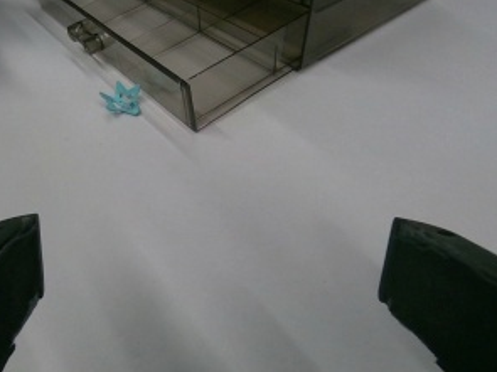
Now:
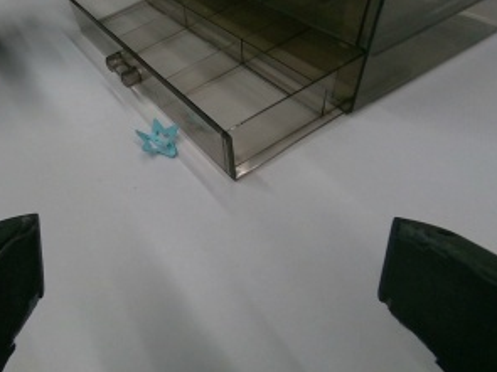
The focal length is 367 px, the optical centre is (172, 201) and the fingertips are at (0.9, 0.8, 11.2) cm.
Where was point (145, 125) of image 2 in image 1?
[108, 89]
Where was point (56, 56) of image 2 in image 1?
[19, 32]
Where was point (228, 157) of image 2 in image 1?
[187, 106]
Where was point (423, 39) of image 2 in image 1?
[360, 5]
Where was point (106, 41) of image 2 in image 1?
[68, 13]
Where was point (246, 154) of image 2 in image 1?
[205, 108]
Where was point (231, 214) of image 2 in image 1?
[193, 161]
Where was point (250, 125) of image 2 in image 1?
[207, 79]
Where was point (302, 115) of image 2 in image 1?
[255, 72]
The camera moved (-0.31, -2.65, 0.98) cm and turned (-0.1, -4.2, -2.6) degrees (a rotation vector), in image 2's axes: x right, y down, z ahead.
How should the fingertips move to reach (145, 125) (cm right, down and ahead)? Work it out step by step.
In image 1: (108, 89)
Lens distortion: small
Without the rotation = (108, 89) rotated by (0.1, 4.2, 2.6) degrees = (140, 87)
Disparity in y = 87 − 125 = -38 px
Pixels from centre = 87 − 201 = -114 px
Depth = (focal length × move down − pixels from centre × move ahead) / disparity = (367 × (-2.65) − (-114) × 0.98) / (-38) = (-972.55 − (-111.72)) / (-38) = -860.83 / (-38) = 22.7 cm
Right of the camera = (x − centre x) × depth / focal length = (145 − 172) × 22.7 / 367 = -1.7 cm
Down from the camera = (y − centre y) × depth / focal length = (125 − 201) × 22.7 / 367 = -4.7 cm
Offset = (right, down, depth) − fingertips = (-1.7, -4.7, 22.7) − (0.9, 0.8, 11.2) = (-2.6, -5.5, 11.5) cm
Between the fingers? no
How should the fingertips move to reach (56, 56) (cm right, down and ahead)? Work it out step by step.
In image 1: (19, 32)
Lens distortion: small
Without the rotation = (19, 32) rotated by (0.1, 4.2, 2.6) degrees = (57, 30)
Disparity in y = 30 − 56 = -26 px
Pixels from centre = 30 − 201 = -171 px
Depth = (focal length × move down − pixels from centre × move ahead) / disparity = (367 × (-2.65) − (-171) × 0.98) / (-26) = (-972.55 − (-167.58)) / (-26) = -804.97 / (-26) = 31.0 cm
Right of the camera ≈ -9.8 cm
Down from the camera ≈ -12.4 cm
Offset = (right, down, depth) − fingertips = (-9.8, -12.4, 31.0) − (0.9, 0.8, 11.2) = (-10.7, -13.2, 19.8) cm
Between the fingers? no
